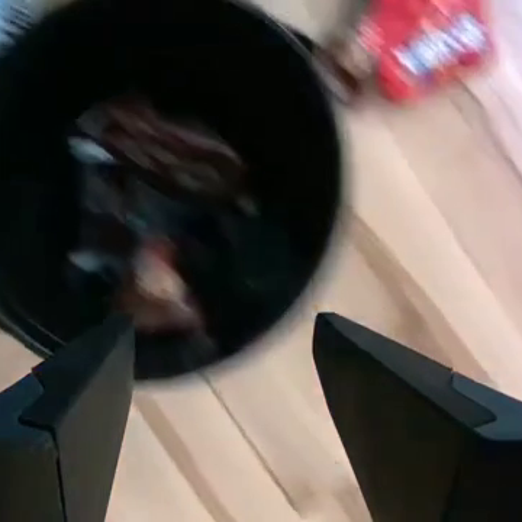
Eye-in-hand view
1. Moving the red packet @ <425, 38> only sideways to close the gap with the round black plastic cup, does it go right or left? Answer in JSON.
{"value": "left"}
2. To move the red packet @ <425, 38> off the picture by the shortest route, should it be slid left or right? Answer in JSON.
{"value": "right"}
